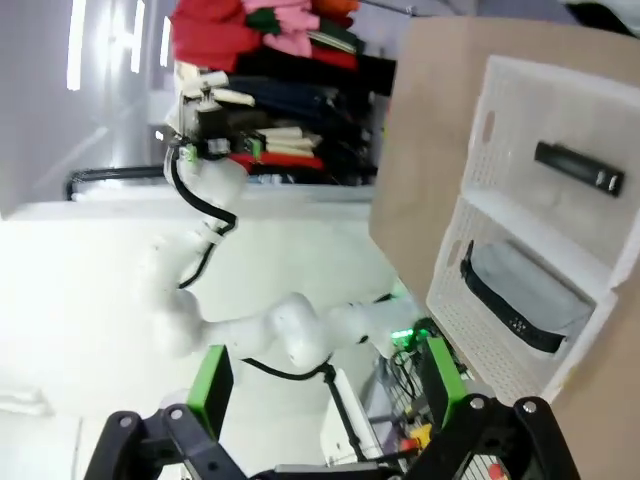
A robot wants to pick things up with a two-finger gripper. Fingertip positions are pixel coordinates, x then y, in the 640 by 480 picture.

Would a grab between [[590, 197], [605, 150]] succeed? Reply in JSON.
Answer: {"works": true}

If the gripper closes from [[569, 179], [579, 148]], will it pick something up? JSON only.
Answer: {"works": true}

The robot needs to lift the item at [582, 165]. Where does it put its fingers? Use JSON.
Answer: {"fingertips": [[577, 186], [588, 148]]}

